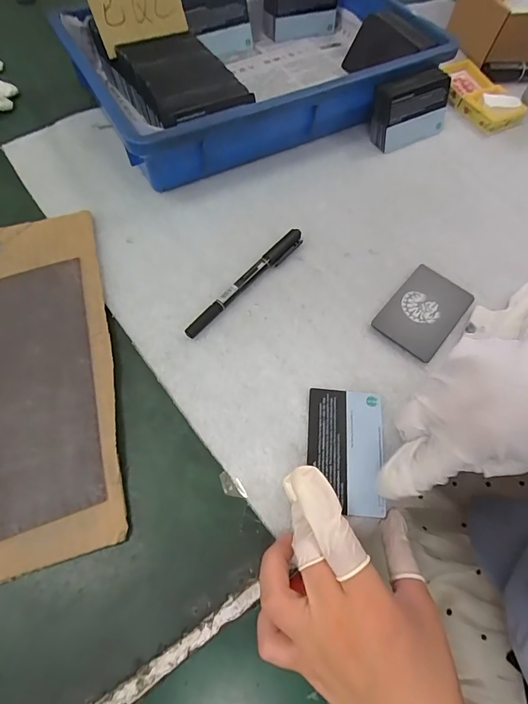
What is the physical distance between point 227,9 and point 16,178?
1.061 feet

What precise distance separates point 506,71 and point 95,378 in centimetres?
59.2

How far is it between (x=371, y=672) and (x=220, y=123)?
0.39 metres

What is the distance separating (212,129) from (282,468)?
0.939ft

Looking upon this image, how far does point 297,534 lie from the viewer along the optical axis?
21.6 cm

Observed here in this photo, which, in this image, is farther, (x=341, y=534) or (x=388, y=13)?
(x=388, y=13)

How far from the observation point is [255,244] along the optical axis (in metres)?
0.35

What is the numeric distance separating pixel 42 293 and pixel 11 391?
0.275 feet

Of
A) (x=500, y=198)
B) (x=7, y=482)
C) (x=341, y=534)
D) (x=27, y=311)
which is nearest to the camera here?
(x=341, y=534)

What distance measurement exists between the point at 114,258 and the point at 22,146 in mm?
188

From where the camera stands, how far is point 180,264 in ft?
1.10

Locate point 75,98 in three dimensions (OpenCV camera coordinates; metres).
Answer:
(-0.206, -0.277, 0.418)

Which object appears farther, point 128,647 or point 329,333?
point 329,333

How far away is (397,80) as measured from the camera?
0.38m

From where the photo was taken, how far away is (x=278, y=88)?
0.46 m

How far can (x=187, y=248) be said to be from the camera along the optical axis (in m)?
0.34

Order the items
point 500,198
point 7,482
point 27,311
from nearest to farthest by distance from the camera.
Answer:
point 7,482
point 27,311
point 500,198

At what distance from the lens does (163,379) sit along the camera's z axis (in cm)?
28.7

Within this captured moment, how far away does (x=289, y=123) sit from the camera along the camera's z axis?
1.238 feet

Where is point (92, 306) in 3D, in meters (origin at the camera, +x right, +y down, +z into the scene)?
(-0.137, -0.036, 0.304)

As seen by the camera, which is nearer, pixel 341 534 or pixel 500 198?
pixel 341 534

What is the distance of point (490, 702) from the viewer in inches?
11.32

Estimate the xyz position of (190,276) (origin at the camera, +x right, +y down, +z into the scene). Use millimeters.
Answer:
(-64, -66, 333)
